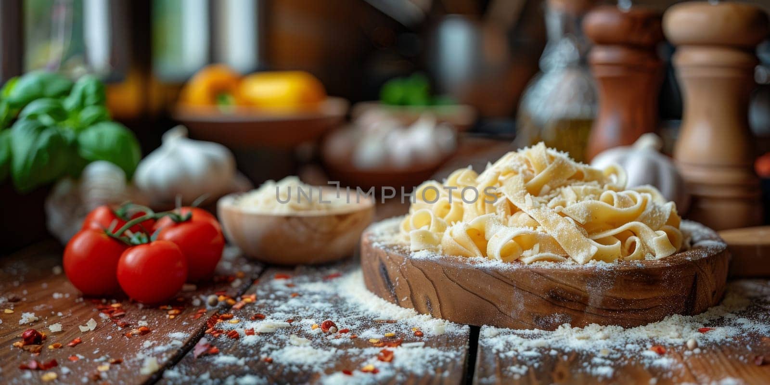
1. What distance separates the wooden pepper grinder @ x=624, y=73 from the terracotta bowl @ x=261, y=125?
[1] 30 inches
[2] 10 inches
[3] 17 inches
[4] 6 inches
3
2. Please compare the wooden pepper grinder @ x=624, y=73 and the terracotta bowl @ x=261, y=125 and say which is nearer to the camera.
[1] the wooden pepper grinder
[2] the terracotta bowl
1
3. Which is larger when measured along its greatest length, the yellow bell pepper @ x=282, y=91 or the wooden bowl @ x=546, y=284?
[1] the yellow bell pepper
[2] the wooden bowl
2
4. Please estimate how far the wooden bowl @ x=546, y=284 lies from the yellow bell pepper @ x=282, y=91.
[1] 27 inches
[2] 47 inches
1
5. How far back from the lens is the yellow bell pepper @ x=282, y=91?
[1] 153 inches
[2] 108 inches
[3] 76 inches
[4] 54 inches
4
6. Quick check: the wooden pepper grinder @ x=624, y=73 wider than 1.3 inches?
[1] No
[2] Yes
2
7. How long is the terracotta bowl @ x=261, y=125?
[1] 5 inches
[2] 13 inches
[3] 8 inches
3
